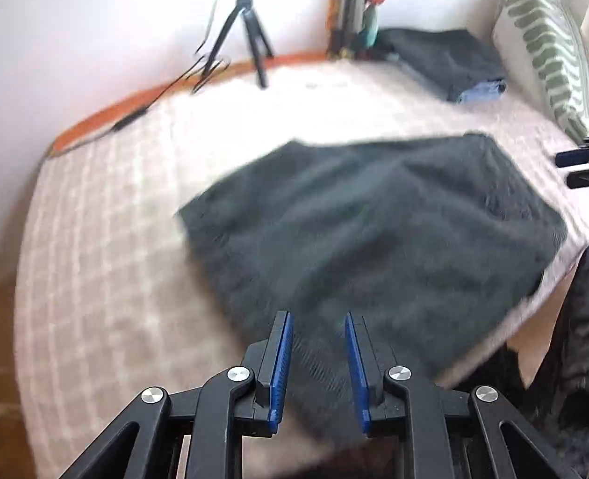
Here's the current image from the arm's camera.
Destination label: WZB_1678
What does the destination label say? WZB_1678
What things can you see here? There is a dark grey piece of cloth, a pale checked cover, a black stand with legs, a black cable, a folded dark cloth and a green and white patterned item.
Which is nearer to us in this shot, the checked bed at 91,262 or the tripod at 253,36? the checked bed
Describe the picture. A black and blue gripper reaches over a pale checked surface where a dark grey cloth lies spread out, with other items along the far edge.
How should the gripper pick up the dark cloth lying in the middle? Pinch it by an edge and lift gently.
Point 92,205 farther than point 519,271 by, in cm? 9.6 cm
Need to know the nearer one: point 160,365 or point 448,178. point 160,365
